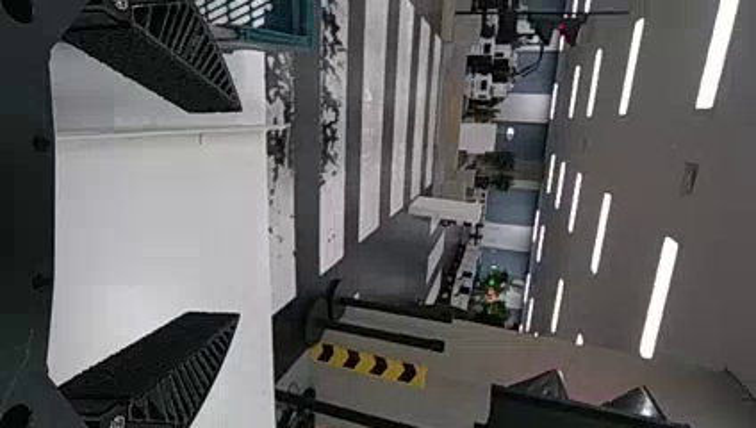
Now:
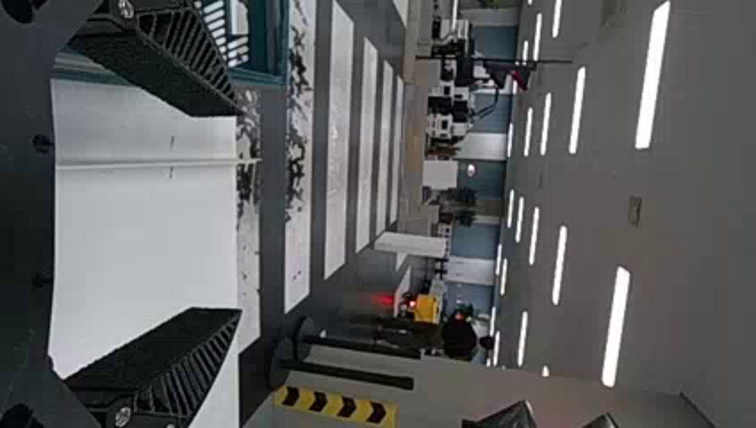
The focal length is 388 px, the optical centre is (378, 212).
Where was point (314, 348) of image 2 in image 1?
[348, 309]
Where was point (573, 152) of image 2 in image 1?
[623, 114]
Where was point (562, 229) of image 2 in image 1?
[606, 196]
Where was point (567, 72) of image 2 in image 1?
[623, 24]
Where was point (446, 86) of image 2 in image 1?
[487, 43]
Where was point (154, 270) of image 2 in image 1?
[188, 235]
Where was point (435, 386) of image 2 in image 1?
[466, 349]
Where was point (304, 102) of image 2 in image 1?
[337, 63]
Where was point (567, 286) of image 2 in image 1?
[608, 255]
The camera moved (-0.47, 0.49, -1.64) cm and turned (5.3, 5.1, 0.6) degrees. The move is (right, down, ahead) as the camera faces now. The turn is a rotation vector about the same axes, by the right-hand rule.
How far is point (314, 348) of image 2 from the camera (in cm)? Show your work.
Same point in image 1: (348, 309)
Lens distortion: small
With the camera's turn undone = (348, 309) rotated by (-5.3, -5.1, -0.6) degrees = (313, 350)
Parallax in y = 350 − 348 = 2 px, too small to triangulate
Estimated depth ≈ 314.2 cm
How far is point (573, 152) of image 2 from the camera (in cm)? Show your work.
Same point in image 1: (623, 114)
Lens distortion: small
With the camera's turn undone = (623, 114) rotated by (-5.3, -5.1, -0.6) degrees = (572, 153)
Parallax in x = 572 − 573 = -1 px, too small to triangulate
Estimated depth ≈ 587.1 cm
